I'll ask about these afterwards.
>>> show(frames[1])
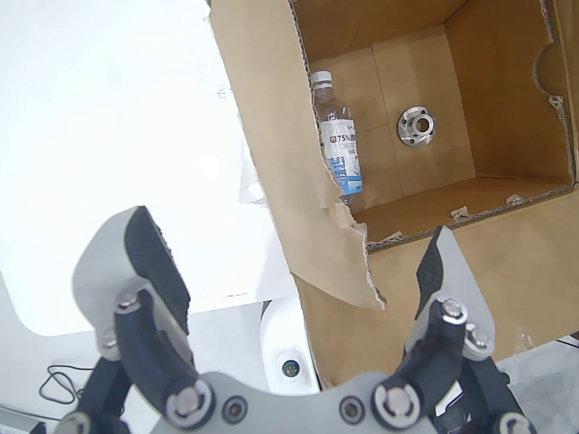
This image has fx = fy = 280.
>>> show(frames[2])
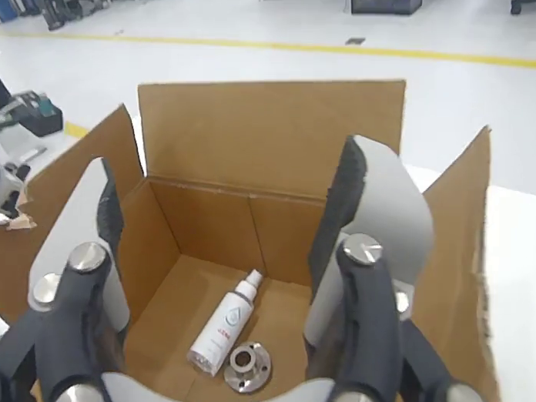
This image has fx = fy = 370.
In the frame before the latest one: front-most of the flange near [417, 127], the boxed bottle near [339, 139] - the boxed bottle
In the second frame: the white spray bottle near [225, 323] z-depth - 43.3 cm
